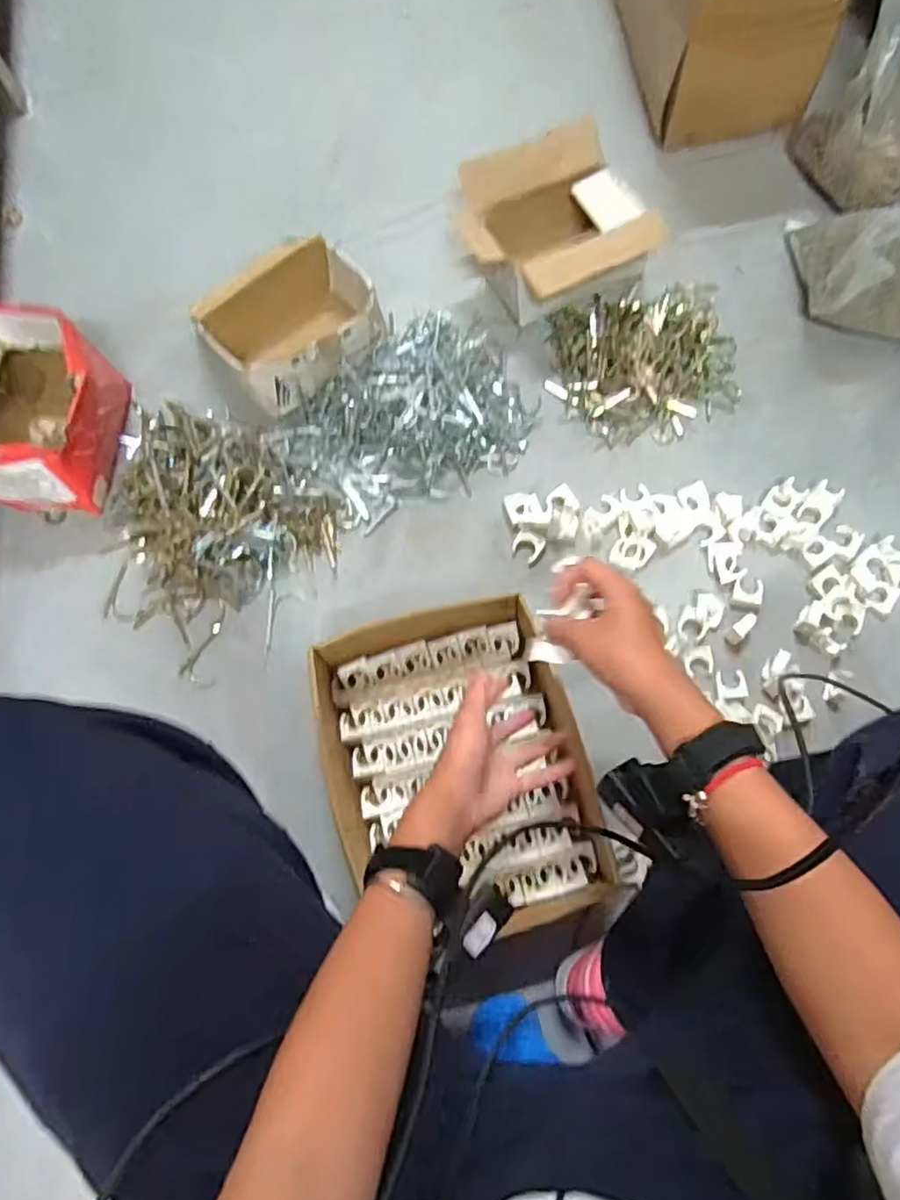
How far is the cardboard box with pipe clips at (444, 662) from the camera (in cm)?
66.9
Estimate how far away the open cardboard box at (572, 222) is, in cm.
82.2
